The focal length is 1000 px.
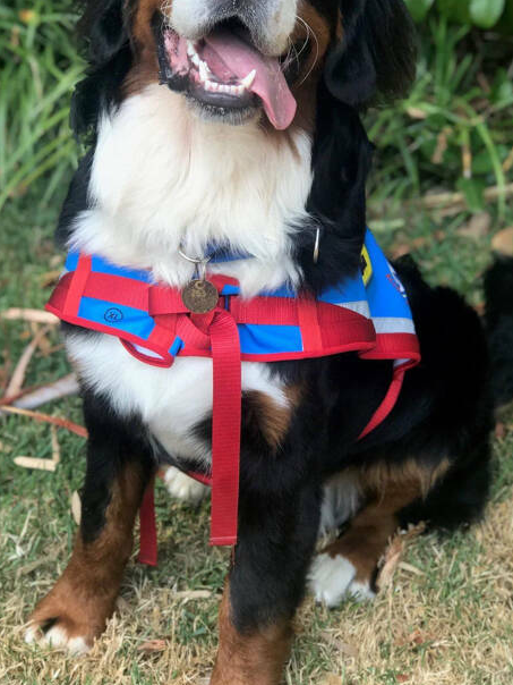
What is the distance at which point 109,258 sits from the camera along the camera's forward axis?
1935 millimetres

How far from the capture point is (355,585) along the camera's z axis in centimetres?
233

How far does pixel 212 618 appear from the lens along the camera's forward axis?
87.4 inches

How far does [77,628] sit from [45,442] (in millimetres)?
708

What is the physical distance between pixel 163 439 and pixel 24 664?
0.54 metres

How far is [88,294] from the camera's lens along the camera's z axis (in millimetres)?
1916

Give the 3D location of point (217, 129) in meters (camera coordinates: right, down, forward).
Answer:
(-0.07, -0.39, 1.83)

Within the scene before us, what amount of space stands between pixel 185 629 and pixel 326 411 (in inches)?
23.6

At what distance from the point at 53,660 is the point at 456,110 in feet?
9.05

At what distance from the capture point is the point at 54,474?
2600mm

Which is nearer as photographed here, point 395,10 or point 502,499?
point 395,10

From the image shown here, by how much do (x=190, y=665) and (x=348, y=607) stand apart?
40 centimetres

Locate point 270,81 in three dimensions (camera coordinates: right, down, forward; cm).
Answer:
(2, -47, 178)

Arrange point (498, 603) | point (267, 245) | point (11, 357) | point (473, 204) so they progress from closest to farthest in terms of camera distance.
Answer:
point (267, 245) < point (498, 603) < point (11, 357) < point (473, 204)

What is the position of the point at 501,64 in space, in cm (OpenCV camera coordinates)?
(106, -121, 427)

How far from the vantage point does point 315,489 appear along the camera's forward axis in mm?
1981

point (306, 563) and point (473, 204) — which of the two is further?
point (473, 204)

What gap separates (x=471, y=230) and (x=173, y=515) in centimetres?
195

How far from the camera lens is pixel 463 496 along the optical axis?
2.46 m

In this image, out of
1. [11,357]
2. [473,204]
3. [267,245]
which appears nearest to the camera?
[267,245]

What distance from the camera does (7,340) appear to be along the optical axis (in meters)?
3.18

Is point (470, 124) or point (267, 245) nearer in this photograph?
point (267, 245)

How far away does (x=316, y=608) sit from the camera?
2.27 metres
